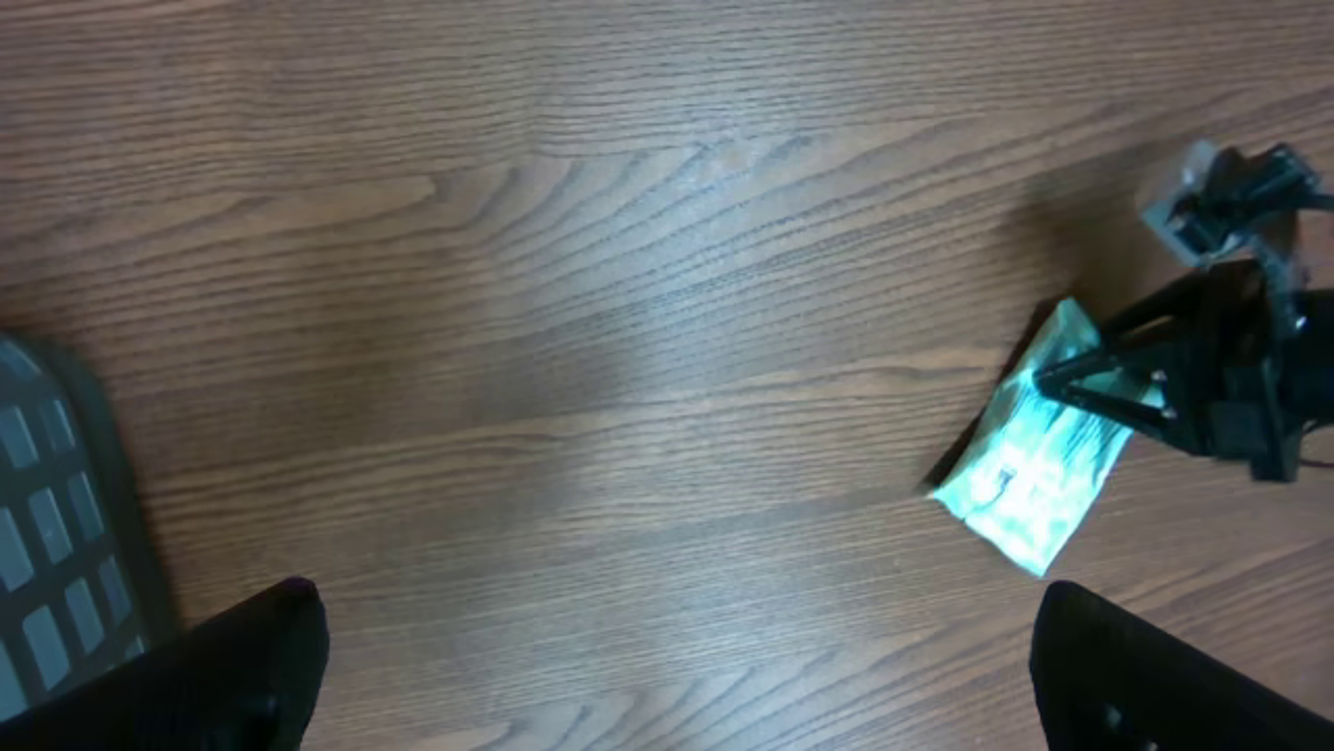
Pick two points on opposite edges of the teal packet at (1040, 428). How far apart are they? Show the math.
Actual span ≈ 8.0 cm
Edges: (992, 396), (1108, 474)
Span in pixels = sqrt((1108 - 992)^2 + (474 - 396)^2) = 140 px
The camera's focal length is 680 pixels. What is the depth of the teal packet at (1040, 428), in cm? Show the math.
Distance from the camera = focal length * actual span / span in pixels = 680 * 8.0 / 140 = 38.9 cm
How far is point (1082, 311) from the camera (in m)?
0.378
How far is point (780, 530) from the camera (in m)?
0.373
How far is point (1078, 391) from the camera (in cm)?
34.7
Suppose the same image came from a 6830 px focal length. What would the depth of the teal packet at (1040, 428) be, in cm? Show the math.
Distance from the camera = focal length * actual span / span in pixels = 6830 * 8.0 / 140 = 390.3 cm
